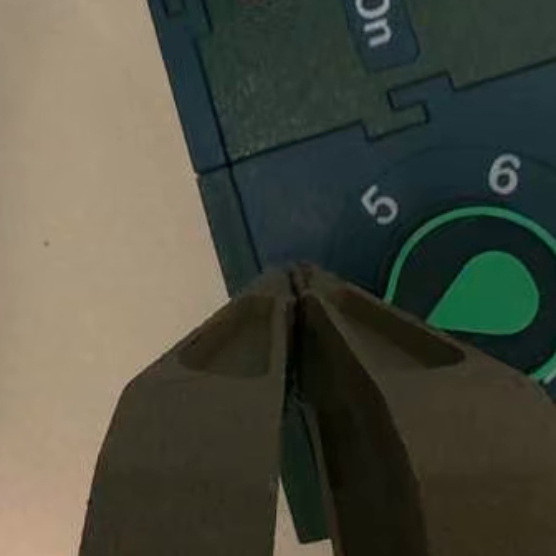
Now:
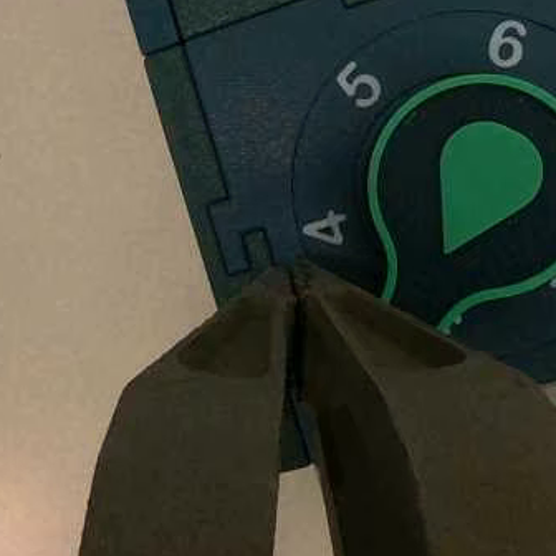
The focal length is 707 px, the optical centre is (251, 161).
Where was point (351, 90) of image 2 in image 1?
[373, 209]
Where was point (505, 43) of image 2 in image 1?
[503, 174]
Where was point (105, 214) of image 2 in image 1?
[143, 297]
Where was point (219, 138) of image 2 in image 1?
[260, 246]
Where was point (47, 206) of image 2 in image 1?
[90, 288]
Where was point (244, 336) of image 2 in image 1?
on the gripper
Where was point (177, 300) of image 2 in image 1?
hidden
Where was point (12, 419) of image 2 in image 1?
[51, 487]
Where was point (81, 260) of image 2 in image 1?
[121, 339]
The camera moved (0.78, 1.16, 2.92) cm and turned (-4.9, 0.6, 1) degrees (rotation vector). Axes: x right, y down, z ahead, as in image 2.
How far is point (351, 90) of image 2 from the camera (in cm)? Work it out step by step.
Match in image 1: (373, 209)
Lens distortion: small
Corrected for the turn = (373, 209) rotated by (4.9, -0.6, -1) degrees = (365, 146)
Shift in y = 146 - 90 = 56 px
Pixels from centre = 146 - 161 = -15 px
Depth = (focal length * move down - pixels from centre * move ahead) / shift = (707 * 1.16 - (-15) * 2.92) / 56 = (820.12 - (-43.8)) / 56 = 863.92 / 56 = 15.4 cm
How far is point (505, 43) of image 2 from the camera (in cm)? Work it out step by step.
Match in image 1: (503, 174)
Lens distortion: small
Corrected for the turn = (503, 174) rotated by (4.9, -0.6, -1) degrees = (495, 109)
Shift in y = 109 - 43 = 66 px
Pixels from centre = 109 - 161 = -52 px
Depth = (focal length * move down - pixels from centre * move ahead) / shift = (707 * 1.16 - (-52) * 2.92) / 66 = (820.12 - (-151.84)) / 66 = 971.96 / 66 = 14.7 cm
